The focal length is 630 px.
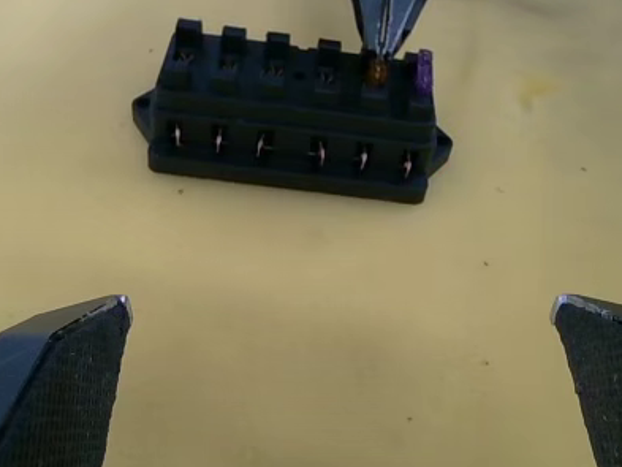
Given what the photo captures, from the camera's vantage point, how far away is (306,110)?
201mm

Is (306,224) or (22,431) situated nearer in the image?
(22,431)

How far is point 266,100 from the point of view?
0.202m

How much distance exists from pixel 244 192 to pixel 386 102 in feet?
0.181

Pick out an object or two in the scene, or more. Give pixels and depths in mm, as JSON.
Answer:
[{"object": "orange fuse", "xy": [379, 72], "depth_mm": 206}, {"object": "purple fuse", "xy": [421, 72], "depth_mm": 213}]

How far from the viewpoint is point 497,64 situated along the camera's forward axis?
26.9cm

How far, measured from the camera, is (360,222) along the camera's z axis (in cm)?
20.9

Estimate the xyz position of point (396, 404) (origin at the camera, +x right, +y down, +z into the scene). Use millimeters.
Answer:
(23, 46, 168)

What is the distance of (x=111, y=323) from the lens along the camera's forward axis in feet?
0.307

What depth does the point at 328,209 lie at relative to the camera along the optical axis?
0.692ft

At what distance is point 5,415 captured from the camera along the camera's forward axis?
0.061m

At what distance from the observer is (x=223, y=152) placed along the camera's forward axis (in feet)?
0.690

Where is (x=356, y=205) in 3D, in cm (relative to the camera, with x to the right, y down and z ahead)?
(1.5, -0.9, 21.4)

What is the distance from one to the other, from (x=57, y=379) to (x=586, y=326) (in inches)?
3.00

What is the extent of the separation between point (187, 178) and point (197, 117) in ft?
0.071

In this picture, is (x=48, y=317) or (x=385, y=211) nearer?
(x=48, y=317)

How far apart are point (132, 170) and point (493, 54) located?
15.9cm
